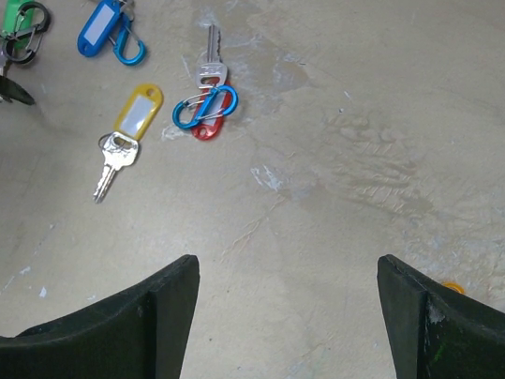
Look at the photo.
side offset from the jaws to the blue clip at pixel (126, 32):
left: 12 centimeters
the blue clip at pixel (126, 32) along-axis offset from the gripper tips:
21 centimeters
